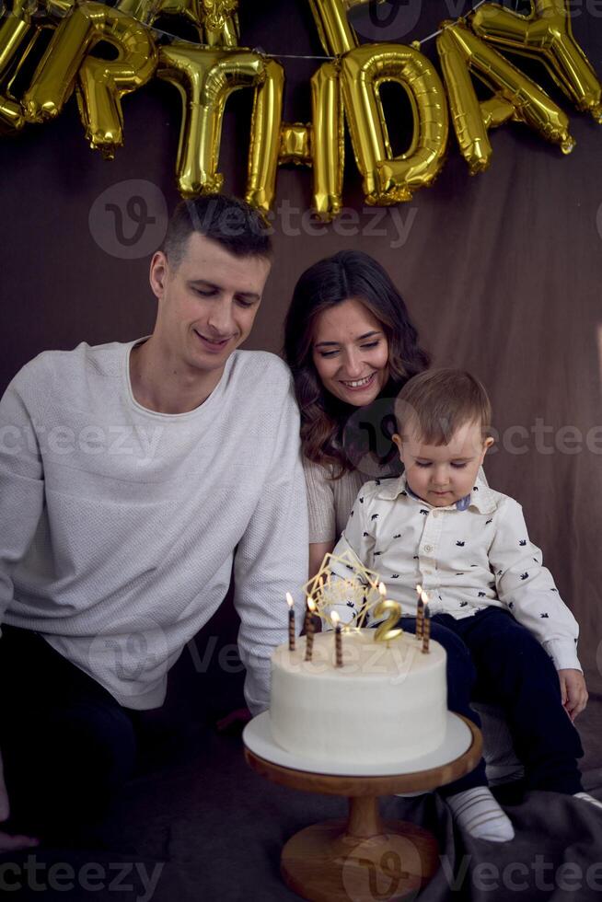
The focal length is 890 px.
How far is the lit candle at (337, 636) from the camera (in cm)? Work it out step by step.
Edges: (335, 613), (340, 667)
Real size ~ 7.9 cm
Size in the image = sqrt((340 - 335)**2 + (667 - 613)**2) = 54 px
Distance from the camera = focal length * real size / size in the image = 890 * 7.9 / 54 = 130.2 cm
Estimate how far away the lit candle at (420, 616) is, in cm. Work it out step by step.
Edges: (421, 587), (419, 640)
Real size ~ 8.1 cm
Size in the image = sqrt((421 - 419)**2 + (640 - 587)**2) = 53 px
Distance from the camera = focal length * real size / size in the image = 890 * 8.1 / 53 = 136.0 cm
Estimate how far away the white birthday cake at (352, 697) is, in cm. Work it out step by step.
Edges: (270, 697), (447, 697)
Real size ~ 24.9 cm
Size in the image = 447 - 270 = 177 px
Distance from the camera = focal length * real size / size in the image = 890 * 24.9 / 177 = 125.2 cm
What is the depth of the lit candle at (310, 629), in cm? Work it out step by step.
Edges: (310, 597), (310, 661)
Real size ~ 9.6 cm
Size in the image = 661 - 597 = 64 px
Distance from the camera = focal length * real size / size in the image = 890 * 9.6 / 64 = 133.5 cm
